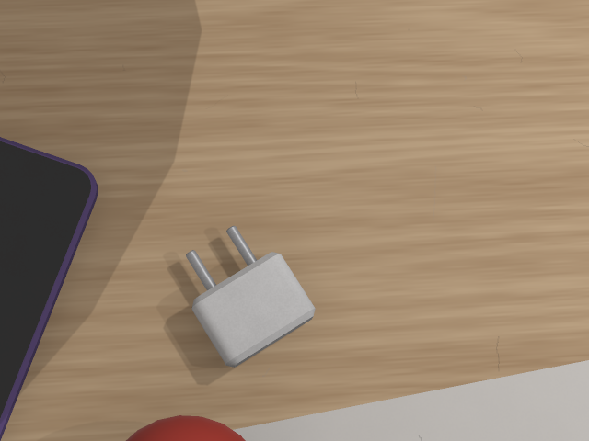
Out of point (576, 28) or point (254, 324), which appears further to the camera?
point (576, 28)

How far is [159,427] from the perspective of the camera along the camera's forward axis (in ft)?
1.243

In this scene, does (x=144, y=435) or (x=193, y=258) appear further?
(x=193, y=258)

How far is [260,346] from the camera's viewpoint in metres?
0.414

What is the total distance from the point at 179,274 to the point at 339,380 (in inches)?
3.04

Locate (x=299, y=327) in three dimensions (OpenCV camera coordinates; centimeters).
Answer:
(0.2, 4.3, 43.2)

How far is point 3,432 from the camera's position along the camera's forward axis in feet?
1.356

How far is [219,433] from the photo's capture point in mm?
379

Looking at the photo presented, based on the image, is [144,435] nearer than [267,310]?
Yes

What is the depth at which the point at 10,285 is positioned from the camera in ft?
1.379

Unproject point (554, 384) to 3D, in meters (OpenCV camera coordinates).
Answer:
(0.105, 0.067, 0.433)

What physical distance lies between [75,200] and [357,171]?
11.7cm

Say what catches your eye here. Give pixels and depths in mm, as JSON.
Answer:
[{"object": "plug", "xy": [249, 304], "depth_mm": 415}]

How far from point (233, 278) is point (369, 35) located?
12.5cm

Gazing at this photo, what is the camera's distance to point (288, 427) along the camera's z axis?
42.3cm

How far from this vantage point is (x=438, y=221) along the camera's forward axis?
445 millimetres

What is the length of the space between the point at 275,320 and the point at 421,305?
6.4 centimetres

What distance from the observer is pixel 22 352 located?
16.34 inches
